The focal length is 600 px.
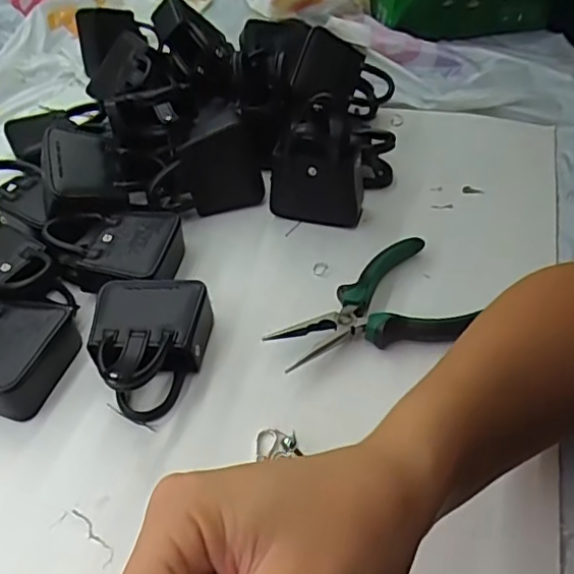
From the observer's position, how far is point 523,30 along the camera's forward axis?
787mm

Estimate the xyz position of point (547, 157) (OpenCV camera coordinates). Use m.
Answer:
(0.264, -0.132, 0.610)

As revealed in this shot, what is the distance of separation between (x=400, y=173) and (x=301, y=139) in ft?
0.44

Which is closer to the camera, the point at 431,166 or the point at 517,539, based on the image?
the point at 517,539

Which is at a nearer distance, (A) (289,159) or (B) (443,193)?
(A) (289,159)

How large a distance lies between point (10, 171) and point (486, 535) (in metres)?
0.47

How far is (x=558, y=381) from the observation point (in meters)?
0.28

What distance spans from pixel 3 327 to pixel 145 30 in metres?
0.47

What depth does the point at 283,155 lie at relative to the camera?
0.49 meters

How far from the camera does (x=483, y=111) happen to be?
0.63 m

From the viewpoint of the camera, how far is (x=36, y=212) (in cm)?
49.3

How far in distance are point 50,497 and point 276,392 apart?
0.15m

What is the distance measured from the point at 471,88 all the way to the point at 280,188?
0.29 metres

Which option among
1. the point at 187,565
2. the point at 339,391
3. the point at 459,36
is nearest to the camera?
the point at 187,565

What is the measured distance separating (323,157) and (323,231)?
0.226ft

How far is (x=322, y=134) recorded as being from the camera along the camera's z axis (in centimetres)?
44.7

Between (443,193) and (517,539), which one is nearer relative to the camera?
(517,539)

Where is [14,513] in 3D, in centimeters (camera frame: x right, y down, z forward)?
(-15.6, 13.0, 34.4)

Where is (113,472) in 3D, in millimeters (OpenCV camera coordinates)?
(-104, 112, 362)

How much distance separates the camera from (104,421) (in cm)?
38.8

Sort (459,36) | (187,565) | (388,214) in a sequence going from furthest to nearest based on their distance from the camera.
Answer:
(459,36), (388,214), (187,565)

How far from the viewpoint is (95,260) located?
44.6 cm

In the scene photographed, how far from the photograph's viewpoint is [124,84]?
1.898 feet
